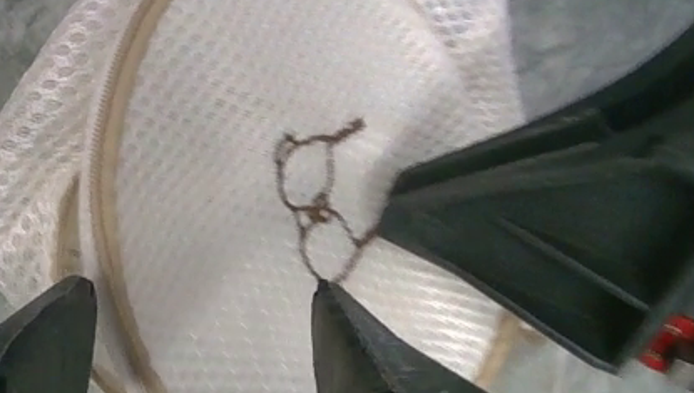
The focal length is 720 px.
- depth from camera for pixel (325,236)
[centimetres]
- Around 22.3 cm.
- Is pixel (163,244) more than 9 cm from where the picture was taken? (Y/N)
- Y.
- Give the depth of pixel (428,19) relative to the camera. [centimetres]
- Around 24.7 cm.
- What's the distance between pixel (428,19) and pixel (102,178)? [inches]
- Around 5.0 in.
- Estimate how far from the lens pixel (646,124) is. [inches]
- Around 7.5 in.
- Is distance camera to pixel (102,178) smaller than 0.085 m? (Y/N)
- N.
